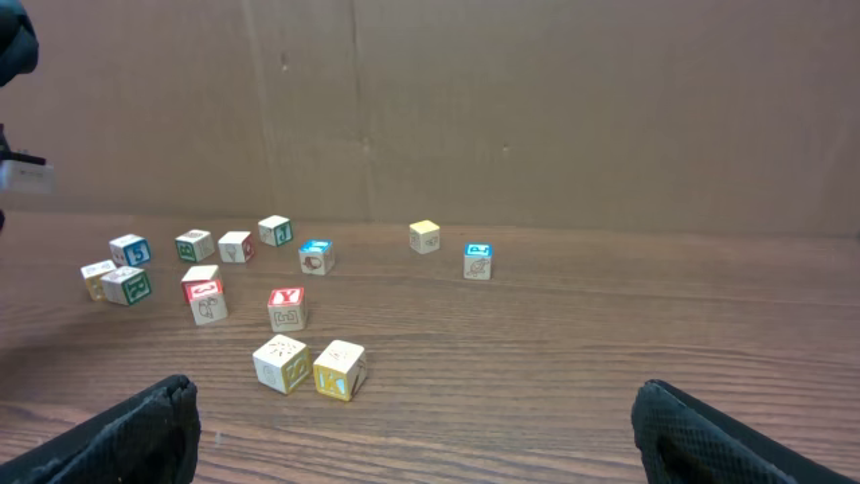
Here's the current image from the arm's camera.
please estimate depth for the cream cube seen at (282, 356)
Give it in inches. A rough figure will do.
Approximately 13 in.
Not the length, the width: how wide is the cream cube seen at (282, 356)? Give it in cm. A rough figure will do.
4 cm, roughly.
